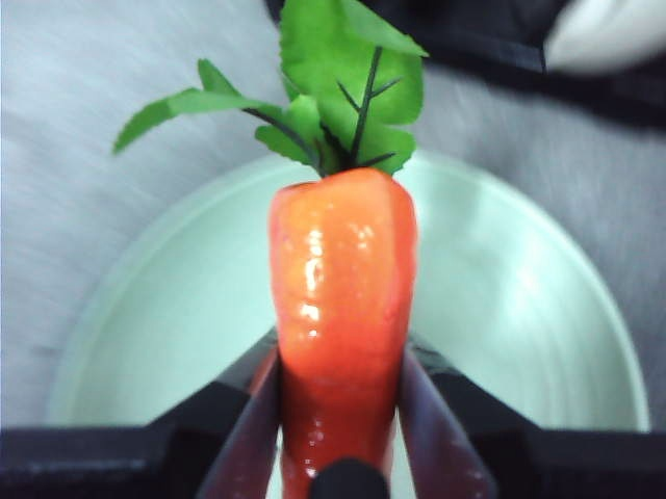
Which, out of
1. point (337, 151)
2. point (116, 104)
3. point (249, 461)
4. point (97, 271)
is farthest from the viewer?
point (116, 104)

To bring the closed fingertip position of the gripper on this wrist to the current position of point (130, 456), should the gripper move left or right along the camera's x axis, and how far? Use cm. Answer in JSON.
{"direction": "left", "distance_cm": 2.4}

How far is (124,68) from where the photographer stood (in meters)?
0.315

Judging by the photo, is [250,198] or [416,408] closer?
[416,408]

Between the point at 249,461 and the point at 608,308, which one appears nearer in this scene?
the point at 249,461

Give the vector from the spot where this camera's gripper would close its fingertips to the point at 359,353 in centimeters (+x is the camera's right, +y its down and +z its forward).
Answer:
(0.4, -0.3, -3.1)

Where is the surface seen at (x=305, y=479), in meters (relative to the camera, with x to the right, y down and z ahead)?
(-0.008, 0.054, 0.109)

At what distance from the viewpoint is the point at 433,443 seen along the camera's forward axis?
3.74 inches

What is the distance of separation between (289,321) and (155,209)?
6.83 inches

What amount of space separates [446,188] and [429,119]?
4.9cm

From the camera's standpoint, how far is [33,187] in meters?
0.278

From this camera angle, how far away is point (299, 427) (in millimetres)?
109

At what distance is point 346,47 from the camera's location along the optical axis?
110mm

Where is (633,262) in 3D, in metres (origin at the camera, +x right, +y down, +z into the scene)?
(0.116, 0.006, 0.188)

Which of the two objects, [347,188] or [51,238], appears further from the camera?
[51,238]

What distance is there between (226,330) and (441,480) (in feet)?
0.449

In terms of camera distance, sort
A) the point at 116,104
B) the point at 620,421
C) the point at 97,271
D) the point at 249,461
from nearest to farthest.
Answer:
the point at 249,461 < the point at 620,421 < the point at 97,271 < the point at 116,104

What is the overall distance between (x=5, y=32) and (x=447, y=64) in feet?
1.161

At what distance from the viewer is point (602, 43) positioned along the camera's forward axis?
0.170 metres

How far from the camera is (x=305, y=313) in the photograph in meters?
0.103

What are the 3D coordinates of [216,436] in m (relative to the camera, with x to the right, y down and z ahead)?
(-0.020, 0.031, 0.077)

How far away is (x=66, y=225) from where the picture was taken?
25.8cm

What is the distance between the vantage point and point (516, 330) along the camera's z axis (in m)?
0.178

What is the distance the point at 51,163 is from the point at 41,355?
12.4 cm

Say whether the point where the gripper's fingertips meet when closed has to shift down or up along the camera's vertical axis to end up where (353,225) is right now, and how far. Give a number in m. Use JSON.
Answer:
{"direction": "up", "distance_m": 0.031}

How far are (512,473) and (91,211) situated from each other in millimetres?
258

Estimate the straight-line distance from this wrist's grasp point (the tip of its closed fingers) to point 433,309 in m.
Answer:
0.070
